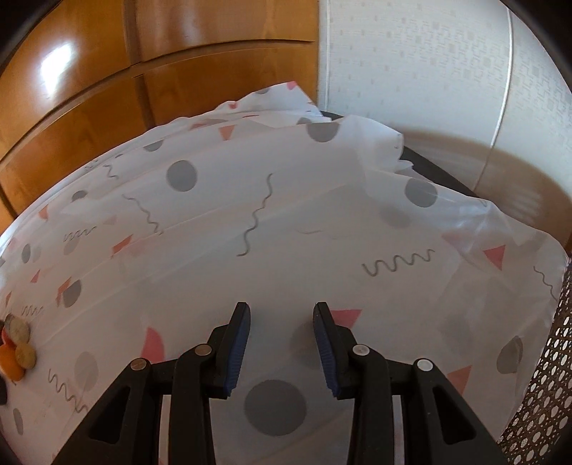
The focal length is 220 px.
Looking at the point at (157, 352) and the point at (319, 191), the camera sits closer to the point at (157, 352).
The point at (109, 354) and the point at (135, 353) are 0.024 m apart.
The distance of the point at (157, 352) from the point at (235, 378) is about 0.069 m.
